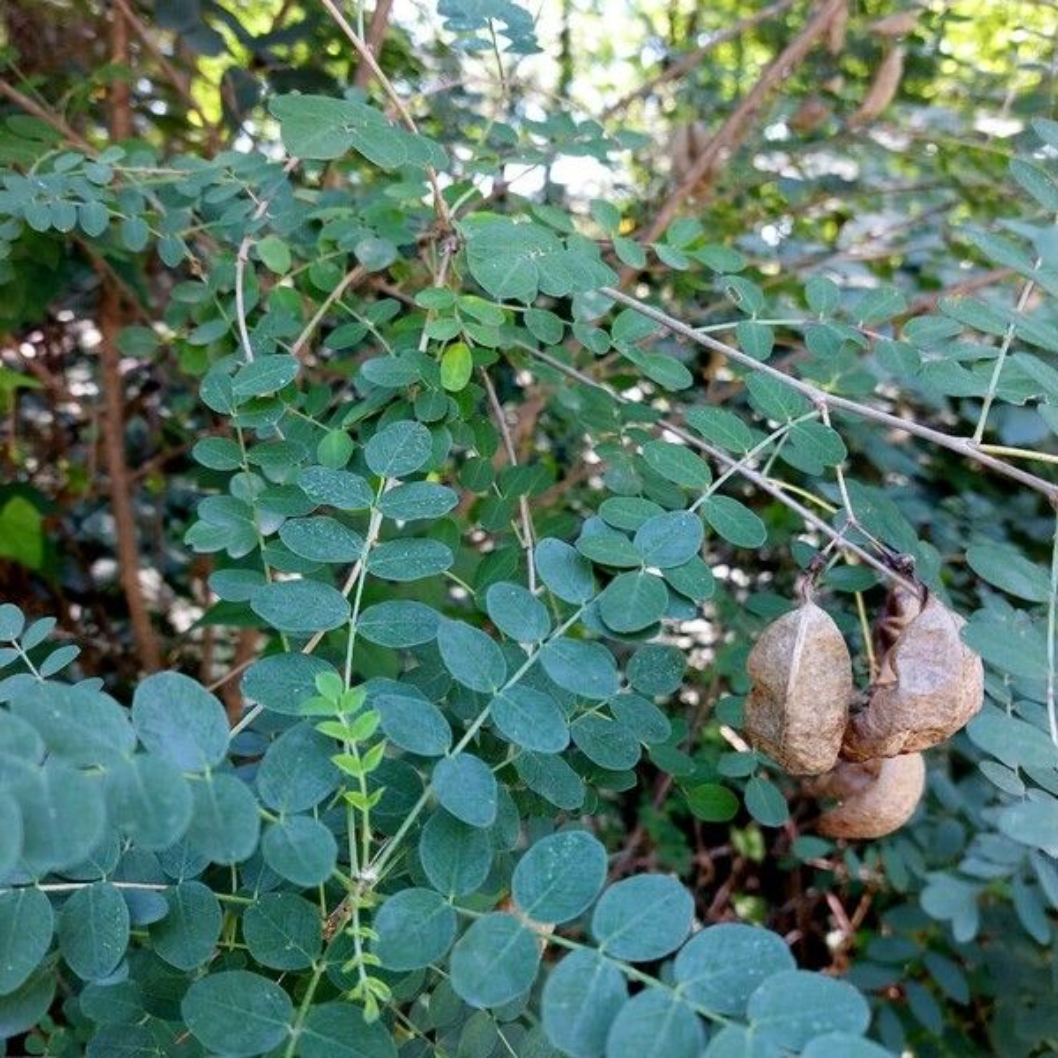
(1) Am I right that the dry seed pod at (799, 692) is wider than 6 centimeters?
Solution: no
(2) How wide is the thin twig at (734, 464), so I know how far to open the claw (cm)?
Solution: About 0.3 centimeters, judging by the image.
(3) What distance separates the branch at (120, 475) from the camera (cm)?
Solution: 92.0 centimeters from the camera.
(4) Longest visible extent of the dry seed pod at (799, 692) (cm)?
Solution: It measures roughly 5.3 centimeters.
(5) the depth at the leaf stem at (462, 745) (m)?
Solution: That's 0.459 meters.
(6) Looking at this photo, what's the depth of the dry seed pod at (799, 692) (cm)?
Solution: The camera is 52.5 centimeters from the dry seed pod at (799, 692).
